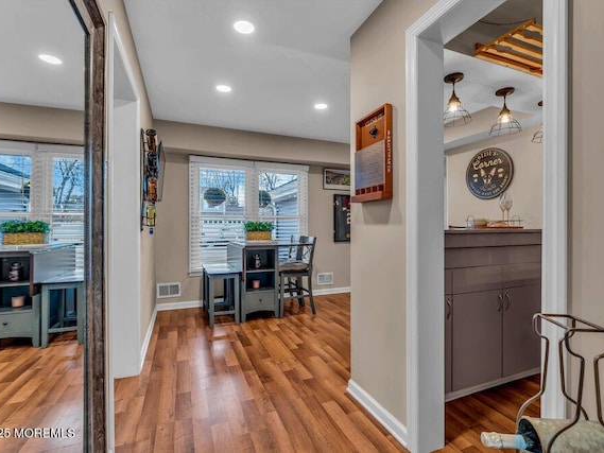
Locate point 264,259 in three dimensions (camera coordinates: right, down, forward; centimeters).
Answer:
(-49, 44, 409)

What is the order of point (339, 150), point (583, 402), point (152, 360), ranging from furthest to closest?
point (339, 150) → point (152, 360) → point (583, 402)

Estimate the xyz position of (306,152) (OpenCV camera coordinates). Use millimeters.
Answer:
(72, -1159, 4757)

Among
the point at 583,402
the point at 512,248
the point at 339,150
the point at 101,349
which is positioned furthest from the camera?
the point at 339,150

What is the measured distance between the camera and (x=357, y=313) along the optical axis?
2.11 m

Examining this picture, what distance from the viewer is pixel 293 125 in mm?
4148

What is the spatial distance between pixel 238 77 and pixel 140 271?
1906mm

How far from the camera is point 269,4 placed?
1865 mm

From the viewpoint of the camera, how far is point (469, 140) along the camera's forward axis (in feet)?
12.8

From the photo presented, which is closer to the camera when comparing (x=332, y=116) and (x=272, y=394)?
(x=272, y=394)

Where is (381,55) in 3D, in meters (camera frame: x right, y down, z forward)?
(0.49, -1.04, 1.84)

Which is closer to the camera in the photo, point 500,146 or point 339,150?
point 500,146

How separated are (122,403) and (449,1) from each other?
9.60 ft

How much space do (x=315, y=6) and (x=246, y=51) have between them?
2.35 ft

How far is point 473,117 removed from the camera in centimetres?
372

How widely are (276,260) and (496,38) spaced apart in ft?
9.87

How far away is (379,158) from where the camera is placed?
5.92 feet

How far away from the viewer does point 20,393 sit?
828 millimetres

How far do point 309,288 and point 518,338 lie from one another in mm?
2384

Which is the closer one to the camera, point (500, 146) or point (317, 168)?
point (500, 146)

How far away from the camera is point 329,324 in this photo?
3.65 metres

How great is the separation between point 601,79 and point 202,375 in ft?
9.01

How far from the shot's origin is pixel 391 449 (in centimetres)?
159
